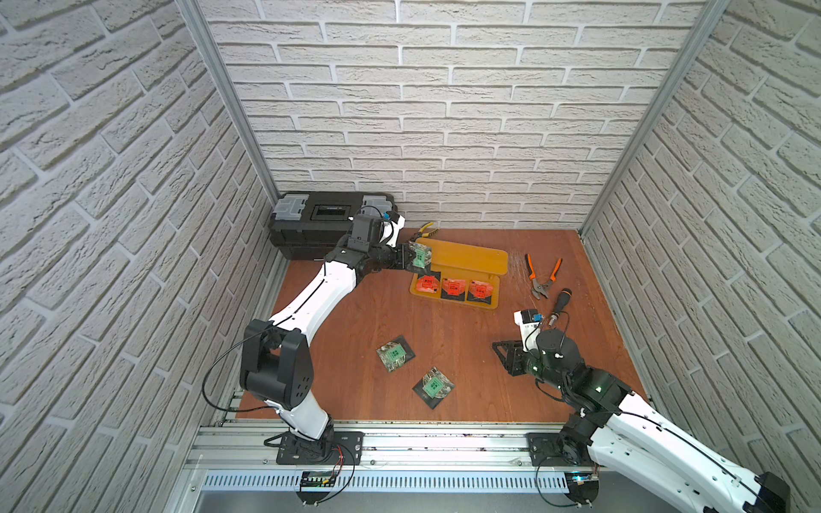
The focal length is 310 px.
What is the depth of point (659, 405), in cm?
87.4
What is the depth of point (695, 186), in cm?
76.3
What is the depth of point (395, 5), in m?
0.714
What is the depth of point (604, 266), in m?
1.151
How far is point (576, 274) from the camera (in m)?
1.104
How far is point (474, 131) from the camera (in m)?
0.956
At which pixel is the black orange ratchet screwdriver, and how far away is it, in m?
(566, 293), 1.013 m
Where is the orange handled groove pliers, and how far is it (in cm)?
(538, 290), 104.7 cm
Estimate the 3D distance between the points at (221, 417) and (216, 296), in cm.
33.1
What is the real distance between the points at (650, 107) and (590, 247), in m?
0.525
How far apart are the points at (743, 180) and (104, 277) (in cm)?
123.6
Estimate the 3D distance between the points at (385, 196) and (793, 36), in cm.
98.4
